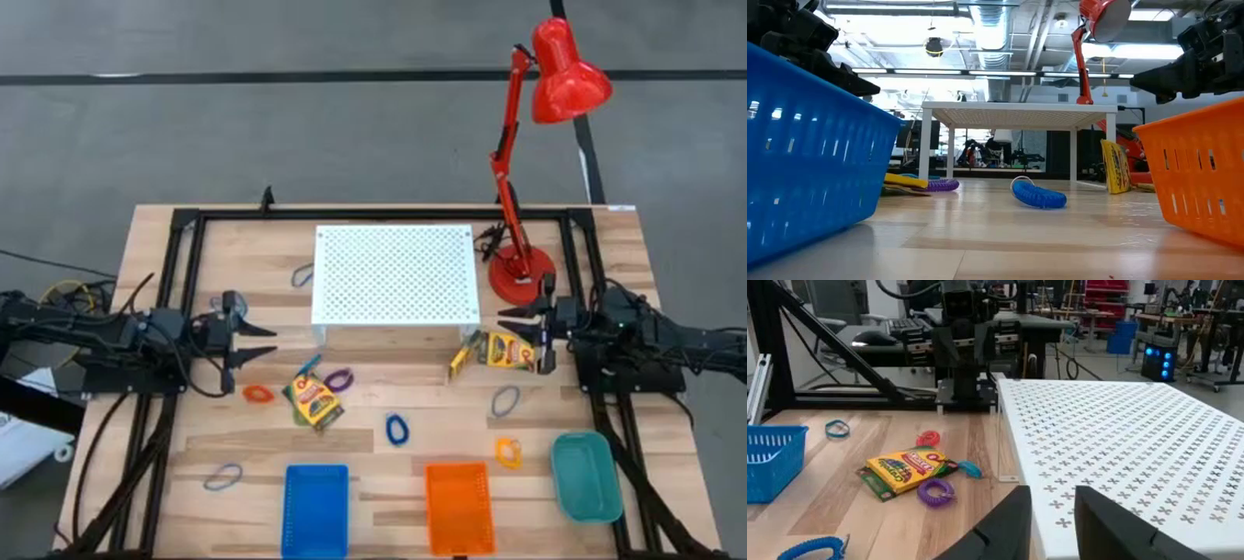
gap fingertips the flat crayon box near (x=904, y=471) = 39 cm
